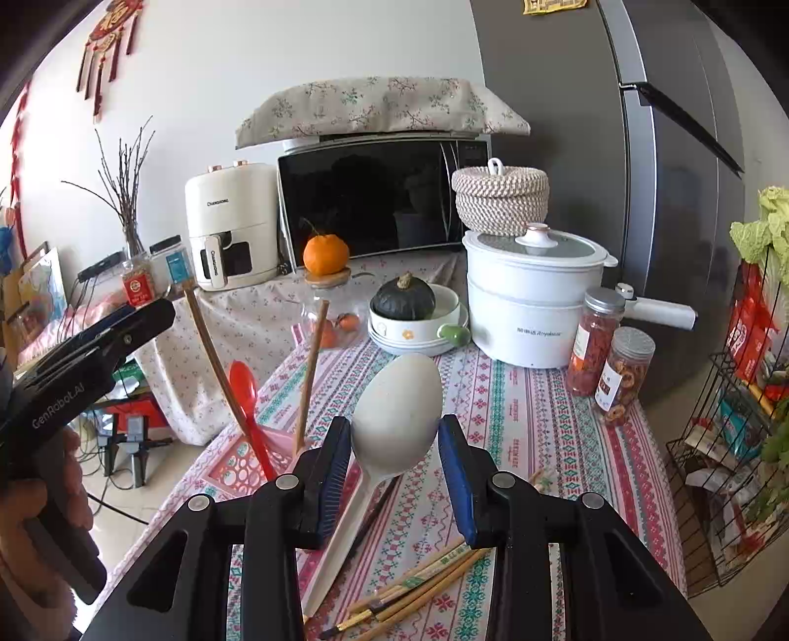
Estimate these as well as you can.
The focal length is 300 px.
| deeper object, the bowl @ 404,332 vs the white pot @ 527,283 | The bowl. |
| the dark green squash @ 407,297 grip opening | 3.8 in. |
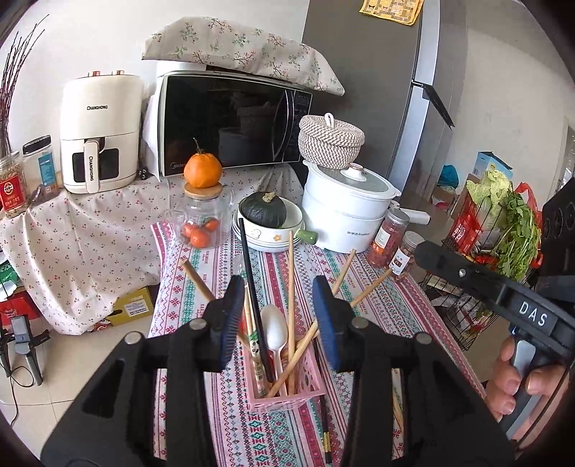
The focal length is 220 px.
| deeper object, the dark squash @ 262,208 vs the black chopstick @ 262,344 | The dark squash. |
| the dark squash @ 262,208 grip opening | 4.0 in. |
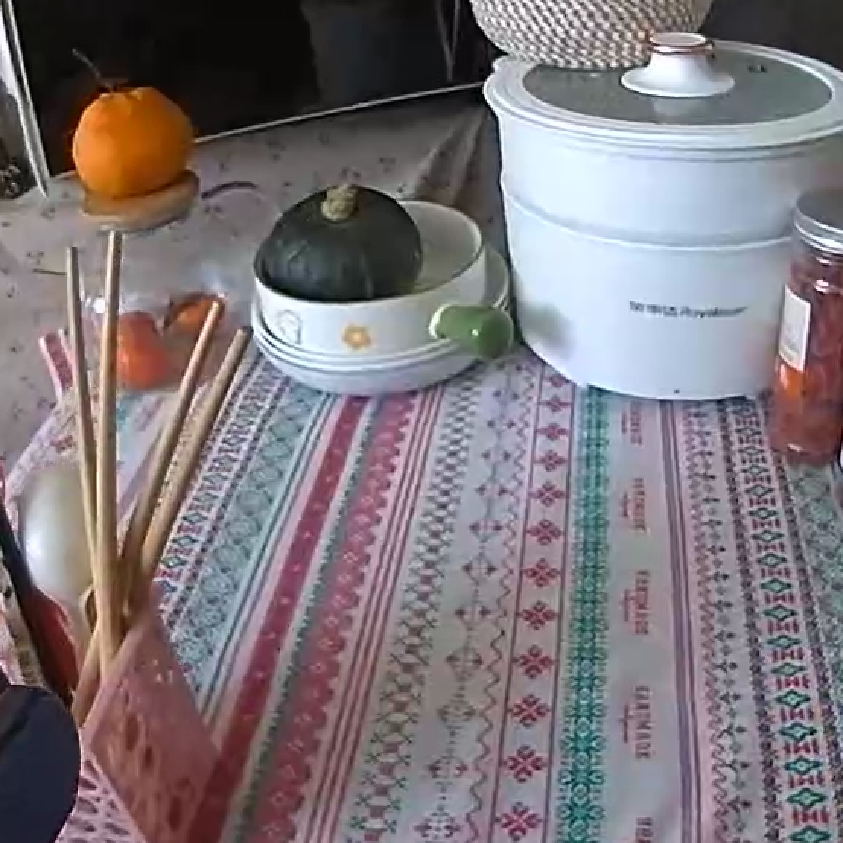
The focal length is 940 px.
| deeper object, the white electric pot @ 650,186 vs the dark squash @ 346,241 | The dark squash. |
